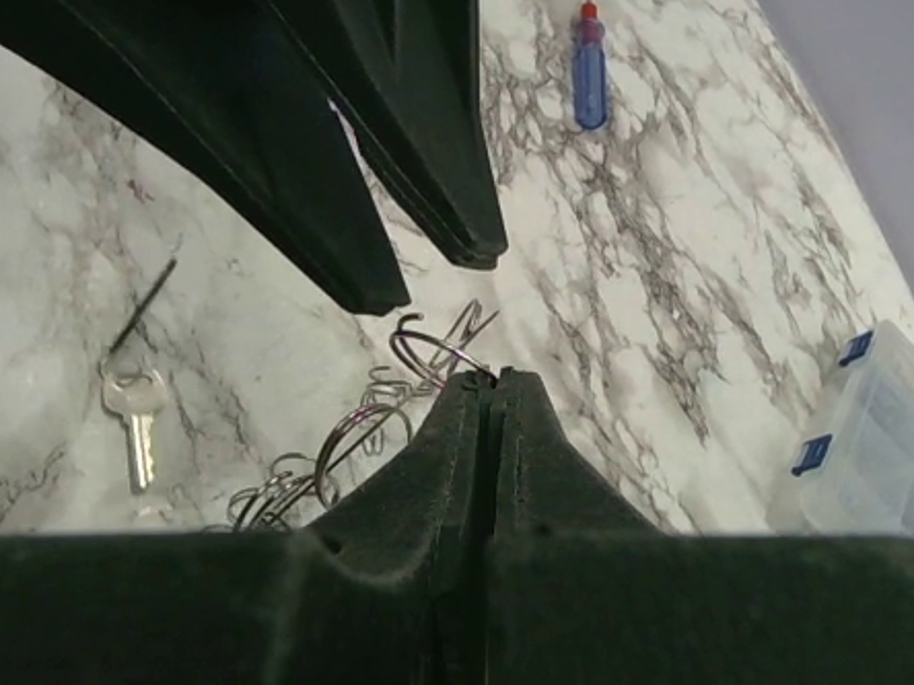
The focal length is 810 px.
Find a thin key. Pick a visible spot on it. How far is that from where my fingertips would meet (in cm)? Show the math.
Where the fingertips would meet: at (503, 391), depth ≈ 14.9 cm
Thin key: at (138, 393), depth ≈ 34.4 cm
Forward = object depth - fingertip depth = 34.4 - 14.9 = 19.5 cm
Right of the fingertips ≈ -16.4 cm
Down from the fingertips ≈ 2.7 cm
Straight-line distance = √(forward² + right² + down²) = √(19.5² + (-16.4)² + 2.7²) = 25.6 cm
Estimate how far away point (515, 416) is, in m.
0.114
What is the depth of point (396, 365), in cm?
41.5
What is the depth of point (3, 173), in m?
0.356
